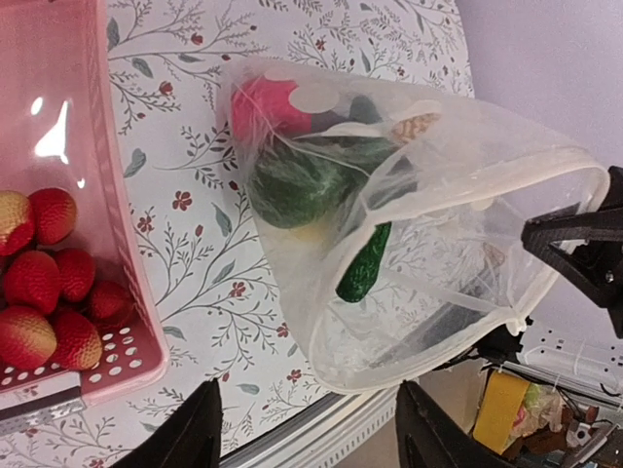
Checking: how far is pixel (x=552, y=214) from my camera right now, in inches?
About 5.9in.
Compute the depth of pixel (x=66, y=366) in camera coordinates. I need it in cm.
About 15.3cm.
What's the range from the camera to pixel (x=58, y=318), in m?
About 0.158m.
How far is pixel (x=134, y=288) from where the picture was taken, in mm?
About 193mm.
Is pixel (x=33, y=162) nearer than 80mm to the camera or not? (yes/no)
No.
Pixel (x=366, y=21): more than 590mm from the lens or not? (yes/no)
No.
